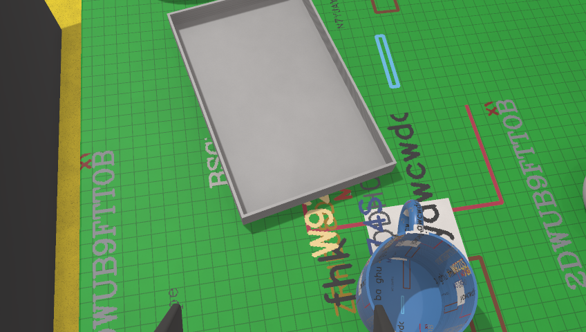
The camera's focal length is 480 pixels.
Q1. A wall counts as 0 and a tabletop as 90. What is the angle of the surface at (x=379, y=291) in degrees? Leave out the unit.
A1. 90

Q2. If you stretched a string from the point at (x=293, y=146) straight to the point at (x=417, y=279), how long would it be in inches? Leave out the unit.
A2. 5.7

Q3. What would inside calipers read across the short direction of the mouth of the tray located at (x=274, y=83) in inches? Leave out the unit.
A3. 5.1

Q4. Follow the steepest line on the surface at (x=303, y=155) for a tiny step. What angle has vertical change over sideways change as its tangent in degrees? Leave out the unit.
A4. 0

